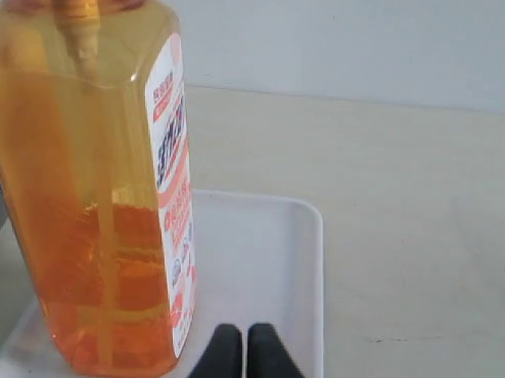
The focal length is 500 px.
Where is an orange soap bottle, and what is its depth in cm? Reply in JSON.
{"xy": [75, 81], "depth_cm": 19.7}
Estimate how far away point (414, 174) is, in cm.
53.1
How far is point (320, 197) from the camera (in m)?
0.49
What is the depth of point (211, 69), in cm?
68.9
